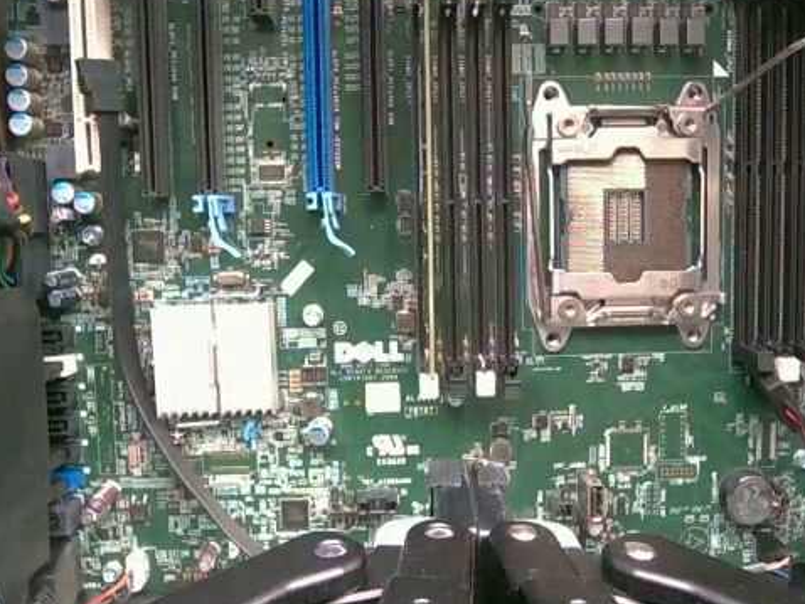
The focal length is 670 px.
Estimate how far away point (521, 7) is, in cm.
25.1
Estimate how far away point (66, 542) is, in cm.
24.8
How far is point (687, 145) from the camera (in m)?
0.250
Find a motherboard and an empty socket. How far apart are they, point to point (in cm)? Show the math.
Motherboard: pixel (391, 374), depth: about 25.8 cm
Empty socket: pixel (623, 214), depth: about 25.5 cm
Gap in the image plane: about 10.9 cm
Depth gap = 25.8 - 25.5 = 0.3 cm
Total distance = sqrt(gap in the image plane^2 + depth gap^2) = sqrt(10.9^2 + 0.3^2) = 10.9 cm
